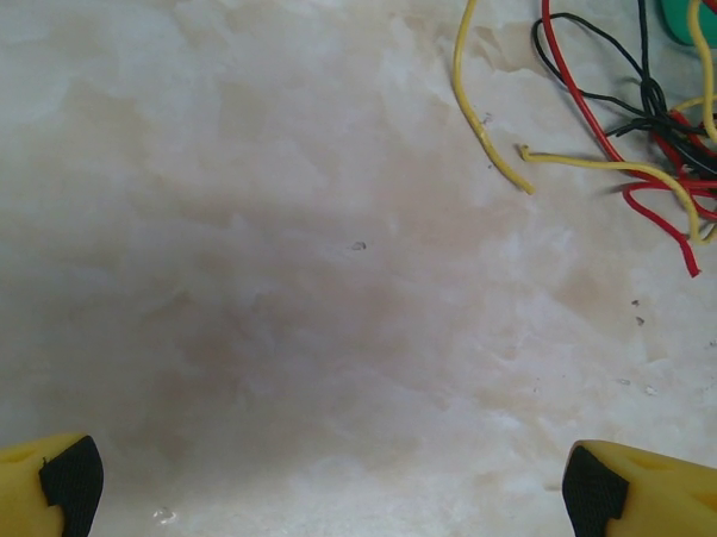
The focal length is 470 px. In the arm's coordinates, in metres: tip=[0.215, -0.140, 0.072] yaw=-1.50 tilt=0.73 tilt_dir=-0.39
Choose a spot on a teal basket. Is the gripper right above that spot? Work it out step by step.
Teal basket: at (675, 26)
Going straight down, the gripper lands at: (260, 429)
Offset right in the picture ≈ 0.213 m
Offset up in the picture ≈ 0.200 m
Picture right, in the arm's axes = (cos(yaw), sin(yaw)) = (cos(-1.50), sin(-1.50)) = (0.071, -0.997)
Picture up, in the arm's axes = (-sin(yaw), cos(yaw)) = (0.997, 0.071)
Move = offset right * picture right + offset up * picture up = 0.213 * (0.071, -0.997) + 0.200 * (0.997, 0.071) = (0.215, -0.198) m
Goal = tip + move = (0.215, -0.140) + (0.215, -0.198) = (0.430, -0.338) m
Distance to move = sqrt(0.215^2 + (-0.198)^2) = 0.292 m
Lined up (within 0.02 m)? 0.292 >= 0.02, so no
